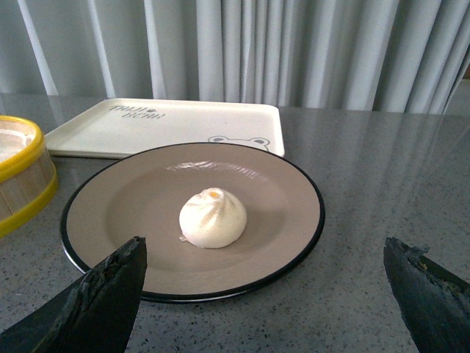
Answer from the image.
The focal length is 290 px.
Question: In a per-half count of items, which half's total, right or left, does the plate at column 137, row 195 not add to?
Answer: Right.

Question: Within the frame, could more equal-width items be lined up side by side to the right of the plate at column 137, row 195 than to its left?
Answer: Yes.

Question: Would a gripper nudging the yellow-rimmed steamer basket at column 28, row 176 straight to the image's vertical midline push it left or right?
Answer: Right.

